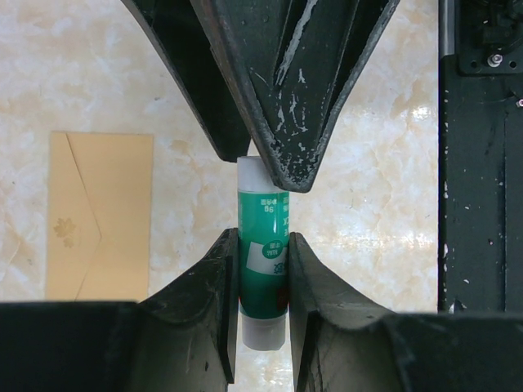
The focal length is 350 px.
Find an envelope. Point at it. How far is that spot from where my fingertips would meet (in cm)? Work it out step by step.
Where the fingertips would meet: pixel (263, 242), depth ≈ 14.9 cm
Envelope: pixel (100, 181), depth ≈ 37.8 cm
Forward = object depth − fingertip depth = 37.8 − 14.9 = 22.9 cm
Right of the fingertips ≈ -17.5 cm
Down from the fingertips ≈ -3.5 cm
Distance = √(forward² + right² + down²) = √(22.9² + (-17.5)² + (-3.5)²) = 29.0 cm
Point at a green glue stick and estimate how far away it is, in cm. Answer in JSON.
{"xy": [263, 199], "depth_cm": 12.3}
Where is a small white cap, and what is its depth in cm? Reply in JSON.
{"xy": [263, 331], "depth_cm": 13.1}
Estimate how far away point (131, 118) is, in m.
0.380
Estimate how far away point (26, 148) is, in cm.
38.1
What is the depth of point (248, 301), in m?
0.131
